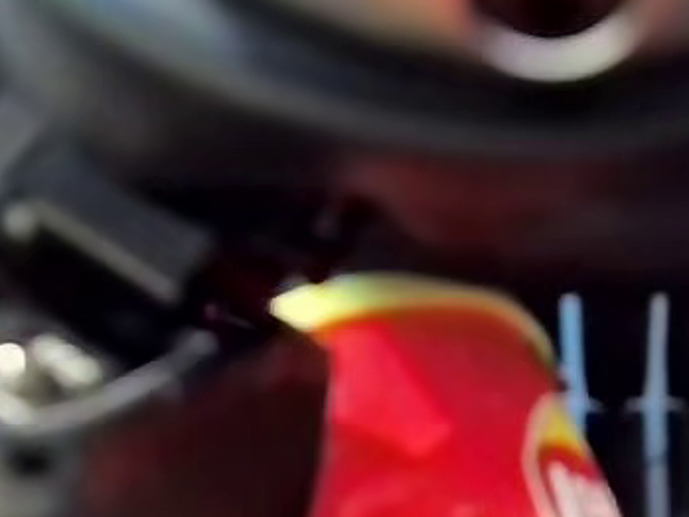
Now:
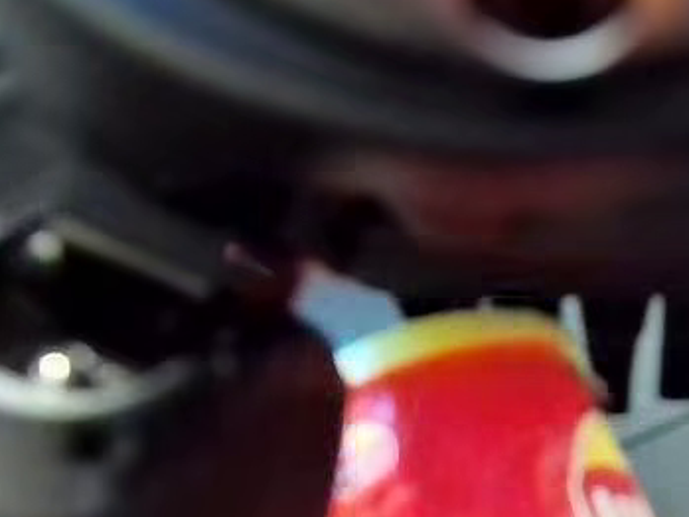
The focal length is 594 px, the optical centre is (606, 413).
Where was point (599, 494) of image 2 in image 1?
moved
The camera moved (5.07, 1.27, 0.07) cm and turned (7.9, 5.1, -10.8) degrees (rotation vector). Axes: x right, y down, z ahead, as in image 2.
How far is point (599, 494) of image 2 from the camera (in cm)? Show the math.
Same point in image 1: it moved, so can't triangulate
Depth ≈ 11.2 cm
